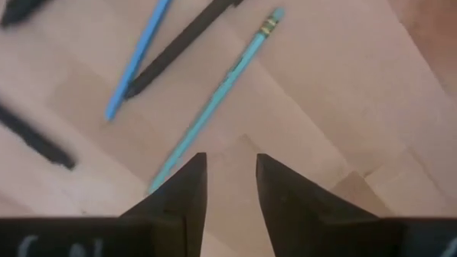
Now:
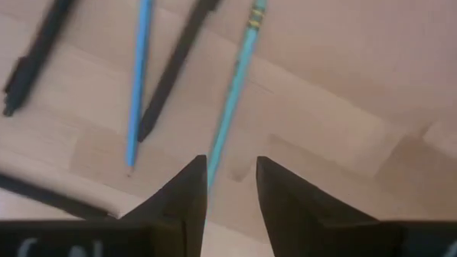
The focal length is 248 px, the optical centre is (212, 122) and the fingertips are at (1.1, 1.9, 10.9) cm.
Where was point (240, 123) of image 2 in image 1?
[222, 115]
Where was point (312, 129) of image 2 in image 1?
[280, 141]
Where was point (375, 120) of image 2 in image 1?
[333, 150]
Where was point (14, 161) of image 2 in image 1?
out of view
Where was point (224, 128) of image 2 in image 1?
[206, 114]
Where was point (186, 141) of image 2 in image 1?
[168, 114]
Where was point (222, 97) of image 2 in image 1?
[214, 85]
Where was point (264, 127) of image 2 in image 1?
[240, 126]
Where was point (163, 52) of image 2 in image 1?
[178, 25]
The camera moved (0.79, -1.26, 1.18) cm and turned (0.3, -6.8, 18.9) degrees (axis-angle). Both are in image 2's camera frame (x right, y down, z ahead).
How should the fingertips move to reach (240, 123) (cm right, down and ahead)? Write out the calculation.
Match in image 1: (222, 115)
Lens distortion: small
Corrected for the turn = (222, 115) rotated by (-0.3, 6.8, -18.9) degrees = (249, 108)
Parallax in y = 108 − 123 = -15 px
Pixels from centre = 108 − 122 = -14 px
Depth = (focal length × move down − pixels from centre × move ahead) ÷ parallax = (248 × (-1.26) − (-14) × 1.18) ÷ (-15) = (-312.48 − (-16.52)) ÷ (-15) = -295.96 ÷ (-15) = 19.7 cm
Right of the camera = (x − centre x) × depth ÷ focal length = (240 − 212) × 19.7 ÷ 248 = 2.2 cm
Down from the camera = (y − centre y) × depth ÷ focal length = (123 − 122) × 19.7 ÷ 248 = 0.1 cm
Offset = (right, down, depth) − fingertips = (2.2, 0.1, 19.7) − (1.1, 1.9, 10.9) = (1.1, -1.8, 8.8) cm
Between the fingers? no
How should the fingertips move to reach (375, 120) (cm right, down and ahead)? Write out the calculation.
Match in image 1: (333, 150)
Lens distortion: small
Corrected for the turn = (333, 150) rotated by (-0.3, 6.8, -18.9) degrees = (374, 105)
Parallax in y = 105 − 120 = -15 px
Pixels from centre = 105 − 122 = -17 px
Depth = (focal length × move down − pixels from centre × move ahead) ÷ parallax = (248 × (-1.26) − (-17) × 1.18) ÷ (-15) = (-312.48 − (-20.06)) ÷ (-15) = -292.42 ÷ (-15) = 19.5 cm
Right of the camera ≈ 13.0 cm
Down from the camera ≈ -0.2 cm
Offset = (right, down, depth) − fingertips = (13.0, -0.2, 19.5) − (1.1, 1.9, 10.9) = (11.9, -2.1, 8.6) cm
Between the fingers? no
